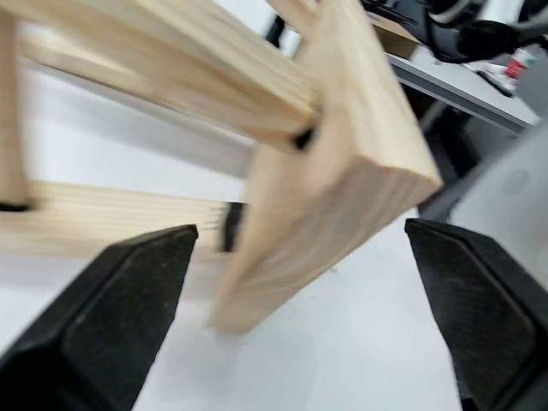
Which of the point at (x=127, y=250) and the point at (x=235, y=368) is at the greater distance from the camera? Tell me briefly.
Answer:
The point at (x=235, y=368) sits farther back.
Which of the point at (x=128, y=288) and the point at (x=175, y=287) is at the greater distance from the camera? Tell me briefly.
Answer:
The point at (x=175, y=287) sits farther back.
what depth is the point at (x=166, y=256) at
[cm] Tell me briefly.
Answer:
7.9 centimetres.
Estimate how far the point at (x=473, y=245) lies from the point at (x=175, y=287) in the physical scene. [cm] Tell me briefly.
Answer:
Close to 8.7 centimetres.
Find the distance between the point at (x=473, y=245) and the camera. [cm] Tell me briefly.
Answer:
Depth: 6.6 centimetres.
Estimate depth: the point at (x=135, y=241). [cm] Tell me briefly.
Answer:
Around 6.9 centimetres.
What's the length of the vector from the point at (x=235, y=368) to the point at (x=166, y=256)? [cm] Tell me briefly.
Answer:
It comes to 8.9 centimetres.
